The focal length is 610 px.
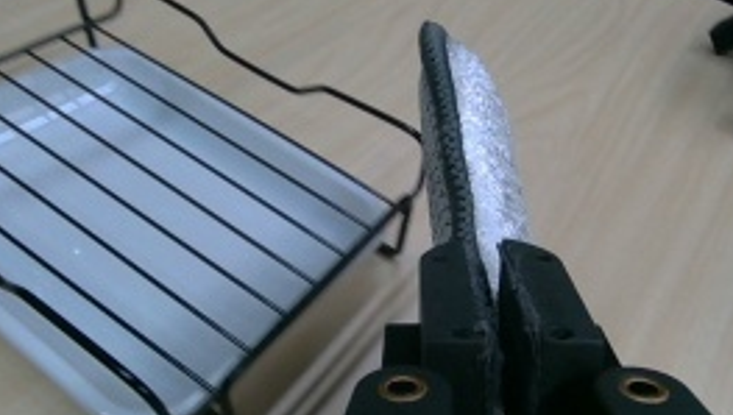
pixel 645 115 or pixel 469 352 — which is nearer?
pixel 469 352

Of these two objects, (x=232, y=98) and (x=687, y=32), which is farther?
(x=687, y=32)

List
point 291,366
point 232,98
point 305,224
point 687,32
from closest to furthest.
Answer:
point 291,366
point 305,224
point 232,98
point 687,32

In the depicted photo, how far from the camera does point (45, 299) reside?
246 millimetres

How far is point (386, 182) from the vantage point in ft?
1.040

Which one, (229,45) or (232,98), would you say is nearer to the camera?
(232,98)

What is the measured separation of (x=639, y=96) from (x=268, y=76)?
0.244 m

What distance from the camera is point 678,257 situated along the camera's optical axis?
0.991 ft

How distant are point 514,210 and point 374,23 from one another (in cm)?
31.4

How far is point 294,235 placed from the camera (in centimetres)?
28.0

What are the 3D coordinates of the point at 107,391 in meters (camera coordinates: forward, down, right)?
(0.196, 0.059, -0.082)

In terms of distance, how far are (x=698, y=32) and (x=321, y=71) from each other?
12.24 inches

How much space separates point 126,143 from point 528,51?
0.264m

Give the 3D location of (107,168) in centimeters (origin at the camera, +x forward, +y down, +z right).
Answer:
(29.8, -1.8, -12.0)

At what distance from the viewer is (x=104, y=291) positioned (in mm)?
253

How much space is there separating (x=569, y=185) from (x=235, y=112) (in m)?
0.184

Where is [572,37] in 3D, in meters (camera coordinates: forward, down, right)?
(0.437, -0.124, 0.151)

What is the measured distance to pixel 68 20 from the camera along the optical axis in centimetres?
38.1

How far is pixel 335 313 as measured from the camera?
0.260 metres

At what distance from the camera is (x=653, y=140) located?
367mm

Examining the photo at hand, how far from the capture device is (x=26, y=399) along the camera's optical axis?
22.4 cm

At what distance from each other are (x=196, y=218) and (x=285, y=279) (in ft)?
0.173

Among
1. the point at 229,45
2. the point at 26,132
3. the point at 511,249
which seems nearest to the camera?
the point at 511,249
